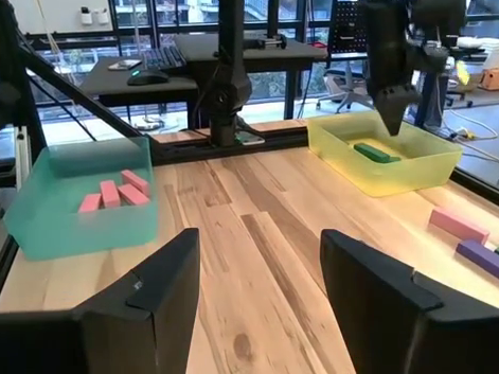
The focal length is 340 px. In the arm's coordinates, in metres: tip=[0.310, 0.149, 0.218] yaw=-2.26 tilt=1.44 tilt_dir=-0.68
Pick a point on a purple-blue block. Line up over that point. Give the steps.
Purple-blue block: pixel (478, 253)
Where the gripper would land: below the picture
Offset right in the picture ≈ 0.284 m
Offset up in the picture ≈ 0.251 m
Picture right, in the arm's axes = (cos(yaw), sin(yaw)) = (cos(-2.26), sin(-2.26)) = (-0.636, -0.772)
Picture up, in the arm's axes = (-sin(yaw), cos(yaw)) = (0.772, -0.636)
Move = offset right × picture right + offset up × picture up = 0.284 × (-0.636, -0.772) + 0.251 × (0.772, -0.636) = (0.013, -0.379) m
New position = tip + move = (0.310, 0.149) + (0.013, -0.379) = (0.323, -0.230) m
Length of the move = √(0.013² + (-0.379)²) = 0.379 m
Already lined up (within 0.02 m)? 0.379 ≥ 0.02, so no
